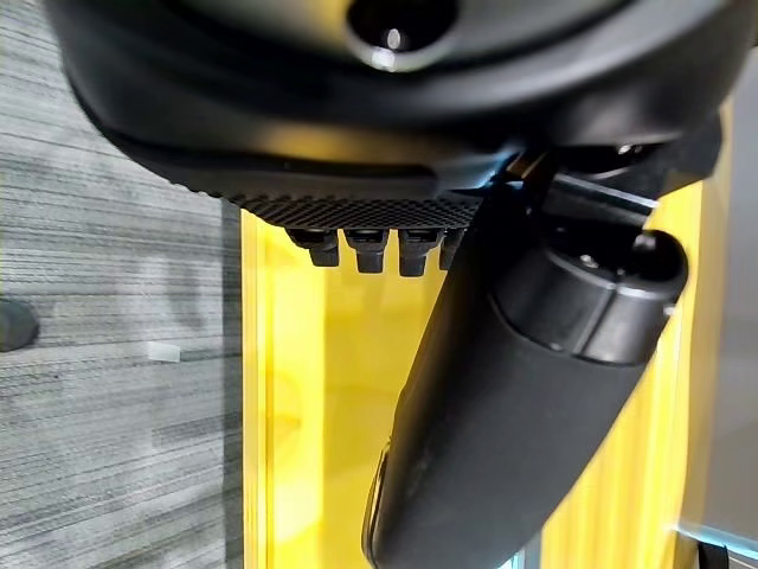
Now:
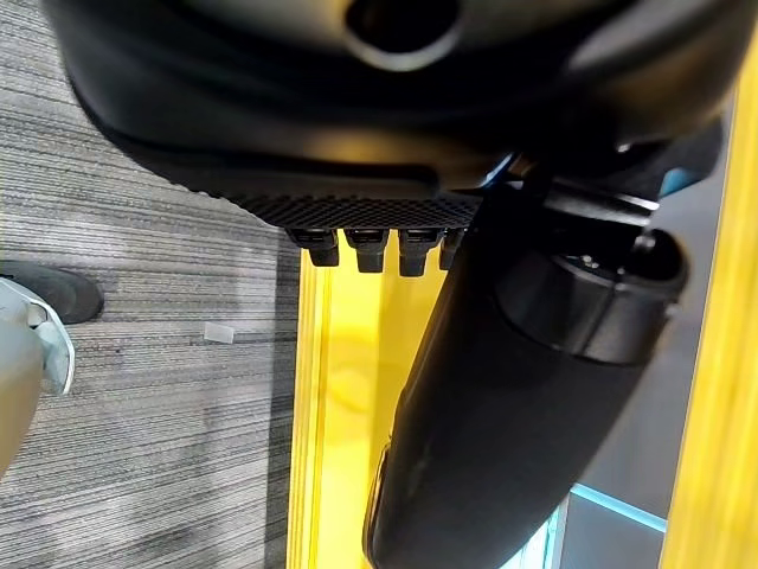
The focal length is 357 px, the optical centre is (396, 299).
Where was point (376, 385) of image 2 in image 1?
[324, 393]
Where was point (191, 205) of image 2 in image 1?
[129, 227]
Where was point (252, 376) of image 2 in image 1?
[202, 393]
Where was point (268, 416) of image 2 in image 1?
[221, 433]
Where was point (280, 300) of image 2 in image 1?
[227, 316]
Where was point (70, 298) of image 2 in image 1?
[3, 325]
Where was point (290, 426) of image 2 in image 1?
[242, 441]
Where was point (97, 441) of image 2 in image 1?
[39, 471]
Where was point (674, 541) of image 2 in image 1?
hidden
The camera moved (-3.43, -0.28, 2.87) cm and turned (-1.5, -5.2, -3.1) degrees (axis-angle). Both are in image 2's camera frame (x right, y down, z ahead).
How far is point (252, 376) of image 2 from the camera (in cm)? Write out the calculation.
Match in image 1: (202, 393)
Lens distortion: small
Without the rotation = (202, 393) rotated by (1.5, 5.2, 3.1) degrees = (239, 370)
Disparity in x = 239 - 252 = -13 px
Pixels from centre = 239 - 396 = -157 px
Depth = (focal length · move right - pixels from centre · move ahead) / disparity = (357 · (-3.43) - (-157) · 2.87) / (-13) = (-1224.51 - (-450.59)) / (-13) = -773.92 / (-13) = 59.5 cm
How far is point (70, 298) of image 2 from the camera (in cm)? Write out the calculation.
Match in image 1: (3, 325)
Lens distortion: small
Without the rotation = (3, 325) rotated by (1.5, 5.2, 3.1) degrees = (68, 295)
Disparity in y = 295 - 298 = -3 px, too small to triangulate
Depth ≈ 43.9 cm
